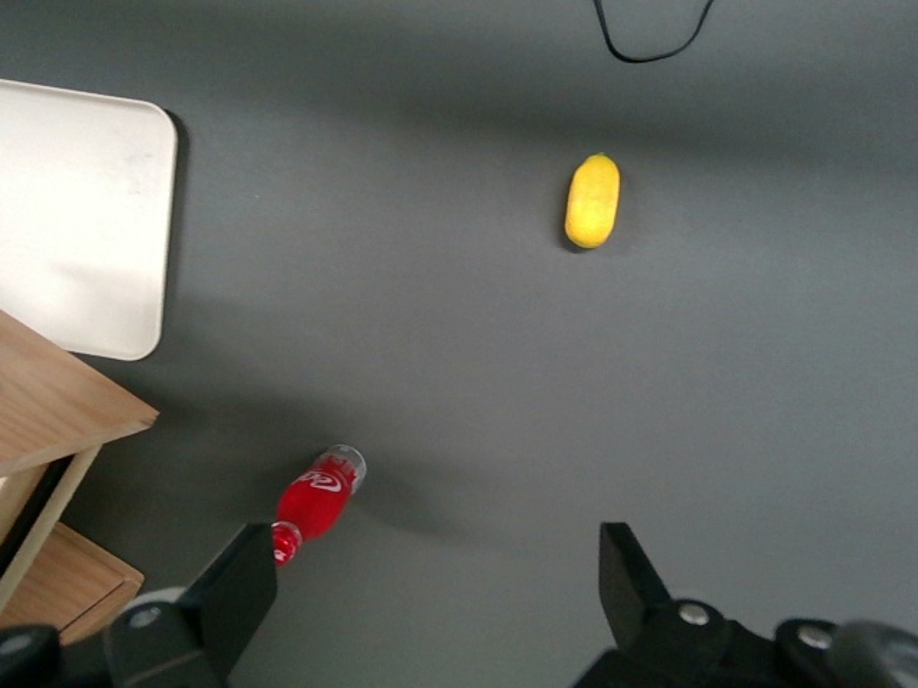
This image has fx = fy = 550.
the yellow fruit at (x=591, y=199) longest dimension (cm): 9.0
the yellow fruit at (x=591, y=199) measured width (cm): 4.9
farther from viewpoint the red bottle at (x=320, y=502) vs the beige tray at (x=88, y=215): beige tray
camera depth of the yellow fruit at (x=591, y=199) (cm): 51.2
